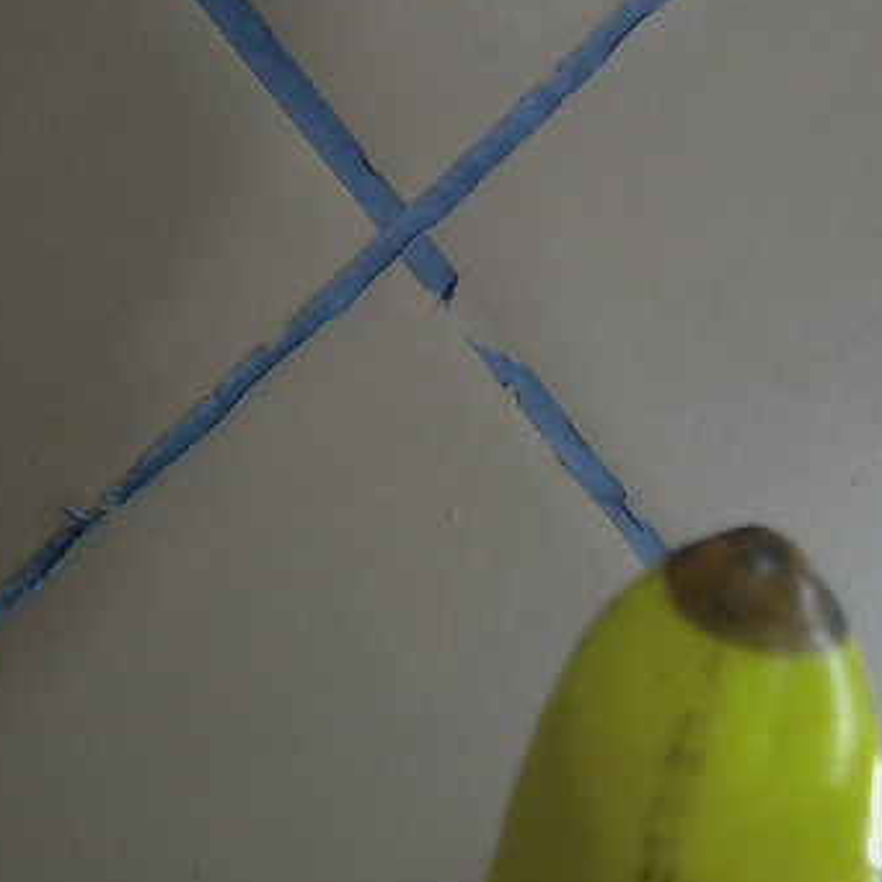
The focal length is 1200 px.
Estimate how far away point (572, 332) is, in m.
0.363
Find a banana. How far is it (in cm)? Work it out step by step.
Position in the image: (702, 764)
Edges: (544, 713), (878, 713)
Span in the image = 878 - 544 = 334 px
Actual span ≈ 3.6 cm
Distance from the camera = focal length · actual span / span in the image = 1200 · 3.6 / 334 = 12.9 cm
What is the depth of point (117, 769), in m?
0.330
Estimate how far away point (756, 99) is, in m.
0.372
